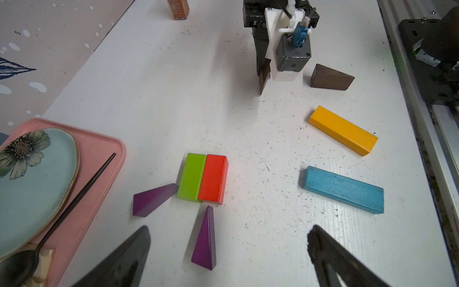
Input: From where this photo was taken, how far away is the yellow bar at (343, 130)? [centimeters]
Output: about 24.2 cm
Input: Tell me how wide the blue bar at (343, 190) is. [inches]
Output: about 1.3 in
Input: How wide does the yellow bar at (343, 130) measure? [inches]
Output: about 1.3 in
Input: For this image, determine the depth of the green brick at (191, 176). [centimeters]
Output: about 22.5 cm
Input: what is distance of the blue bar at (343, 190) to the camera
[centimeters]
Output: about 20.8 cm
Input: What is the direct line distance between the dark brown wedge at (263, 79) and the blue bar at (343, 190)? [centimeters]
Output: about 20.3 cm
